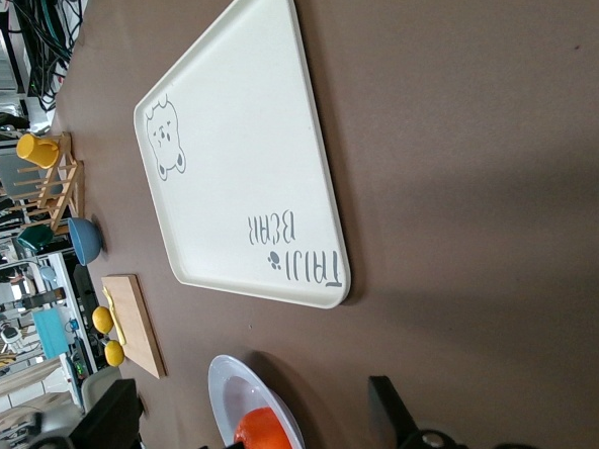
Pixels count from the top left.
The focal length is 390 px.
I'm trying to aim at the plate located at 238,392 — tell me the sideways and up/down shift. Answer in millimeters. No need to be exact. left 41 mm / down 181 mm
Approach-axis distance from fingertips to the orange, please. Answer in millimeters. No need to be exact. 245 mm
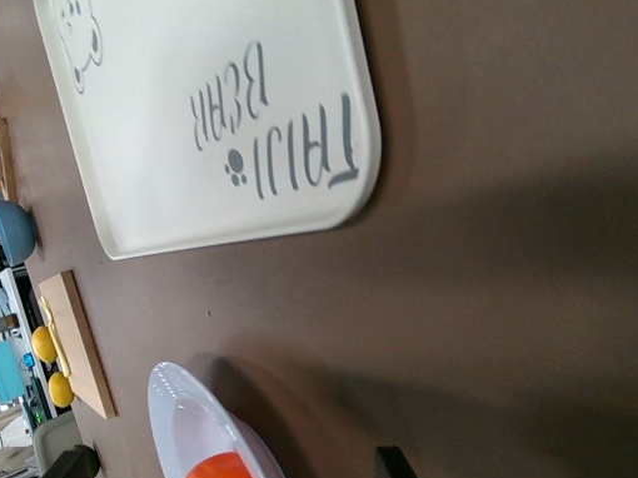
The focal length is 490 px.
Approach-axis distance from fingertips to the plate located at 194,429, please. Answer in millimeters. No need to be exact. 212 mm
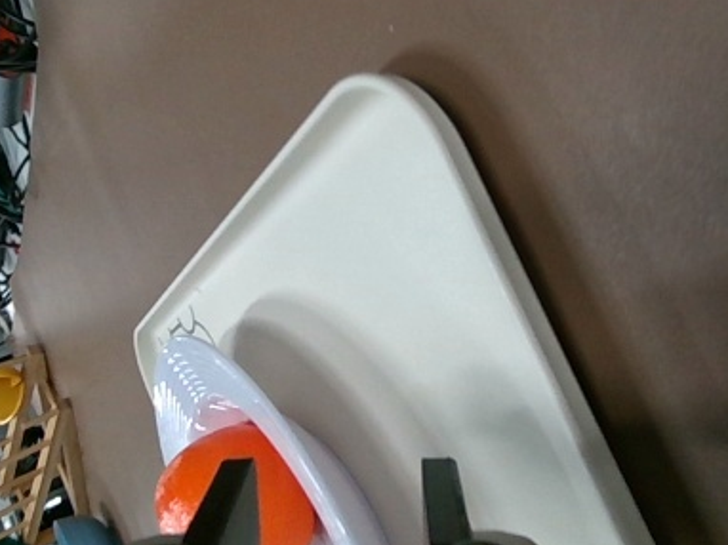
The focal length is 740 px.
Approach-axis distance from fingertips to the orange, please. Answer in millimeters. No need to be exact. 105 mm
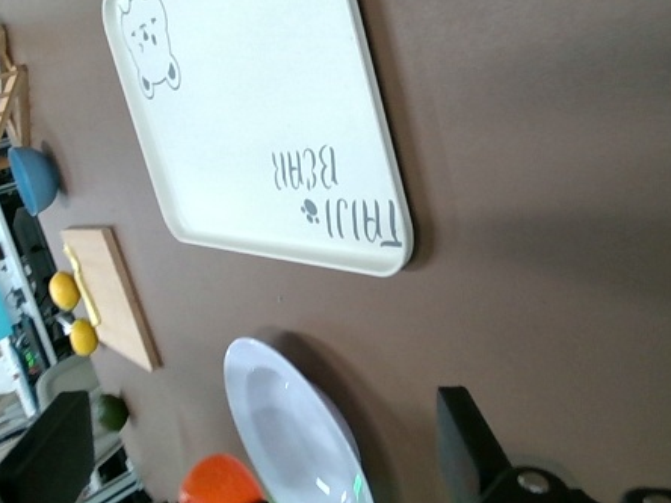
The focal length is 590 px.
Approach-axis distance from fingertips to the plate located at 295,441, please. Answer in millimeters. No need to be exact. 377 mm
